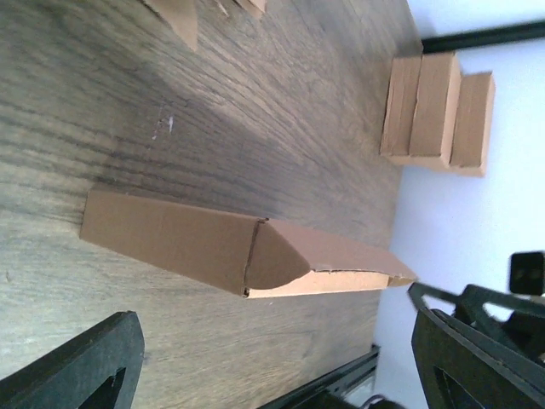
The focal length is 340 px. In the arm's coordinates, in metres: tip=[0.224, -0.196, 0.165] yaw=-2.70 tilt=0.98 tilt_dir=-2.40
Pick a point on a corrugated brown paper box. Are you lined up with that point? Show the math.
Corrugated brown paper box: at (249, 256)
Going straight down, the gripper lands at: (46, 241)
Error right in the picture ≈ 0.023 m
Error up in the picture ≈ 0.010 m, ignoring height (the point only appears below the landing spot because of the viewpoint)
Picture right, in the arm's axes = (cos(yaw), sin(yaw)) = (cos(-2.70), sin(-2.70)) = (-0.904, -0.427)
Picture up, in the arm's axes = (-sin(yaw), cos(yaw)) = (0.427, -0.904)
Move = error right × picture right + error up × picture up = 0.023 × (-0.904, -0.427) + 0.010 × (0.427, -0.904) = (-0.017, -0.019) m
New position = tip + move = (0.224, -0.196) + (-0.017, -0.019) = (0.207, -0.215) m
Distance to move = √((-0.017)² + (-0.019)²) = 0.025 m
Lined up (within 0.02 m)? 0.025 ≥ 0.02, so no
